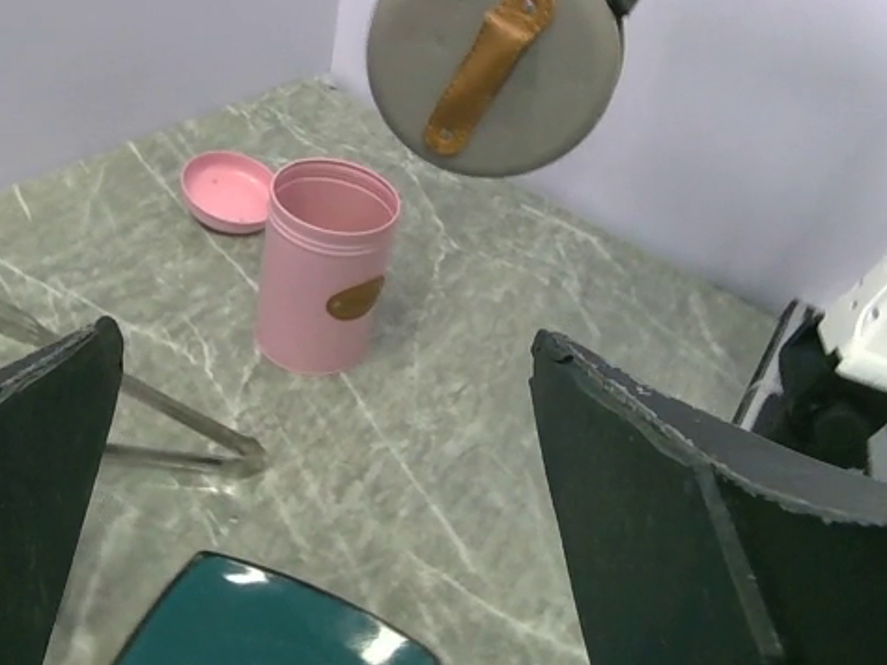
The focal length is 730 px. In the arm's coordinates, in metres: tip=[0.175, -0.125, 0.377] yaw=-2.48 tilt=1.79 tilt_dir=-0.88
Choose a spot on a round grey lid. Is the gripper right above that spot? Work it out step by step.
Round grey lid: at (495, 49)
Where the gripper would land: below the image
Offset right in the image ≈ 0.059 m
Offset up in the image ≈ 0.169 m
Image right, in the arm's axes = (cos(yaw), sin(yaw)) = (cos(-2.48), sin(-2.48)) = (-0.789, -0.614)
Image up, in the arm's axes = (-sin(yaw), cos(yaw)) = (0.614, -0.789)
Move = offset right * image right + offset up * image up = 0.059 * (-0.789, -0.614) + 0.169 * (0.614, -0.789) = (0.057, -0.170) m
Target = tip + move = (0.175, -0.125) + (0.057, -0.170) = (0.232, -0.295) m
Distance to move = sqrt(0.057^2 + (-0.170)^2) = 0.179 m
Lined up (within 0.02 m)? 0.179 >= 0.02, so no
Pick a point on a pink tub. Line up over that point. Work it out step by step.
Pink tub: at (327, 269)
Where the gripper would land: below the image
Offset right in the image ≈ 0.014 m
Offset up in the image ≈ 0.330 m
Image right, in the arm's axes = (cos(yaw), sin(yaw)) = (cos(-2.48), sin(-2.48)) = (-0.789, -0.614)
Image up, in the arm's axes = (-sin(yaw), cos(yaw)) = (0.614, -0.789)
Move = offset right * image right + offset up * image up = 0.014 * (-0.789, -0.614) + 0.330 * (0.614, -0.789) = (0.192, -0.269) m
Target = tip + move = (0.175, -0.125) + (0.192, -0.269) = (0.367, -0.394) m
Distance to move = sqrt(0.192^2 + (-0.269)^2) = 0.330 m
Lined up already (within 0.02 m)? 0.330 >= 0.02, so no
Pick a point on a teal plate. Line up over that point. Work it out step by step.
Teal plate: at (264, 647)
Where the gripper would land: below the image
Offset right in the image ≈ -0.002 m
Offset up in the image ≈ 0.094 m
Image right, in the arm's axes = (cos(yaw), sin(yaw)) = (cos(-2.48), sin(-2.48)) = (-0.789, -0.614)
Image up, in the arm's axes = (-sin(yaw), cos(yaw)) = (0.614, -0.789)
Move = offset right * image right + offset up * image up = -0.002 * (-0.789, -0.614) + 0.094 * (0.614, -0.789) = (0.059, -0.073) m
Target = tip + move = (0.175, -0.125) + (0.059, -0.073) = (0.234, -0.198) m
Distance to move = sqrt(0.059^2 + (-0.073)^2) = 0.094 m
Lined up already (within 0.02 m)? 0.094 >= 0.02, so no
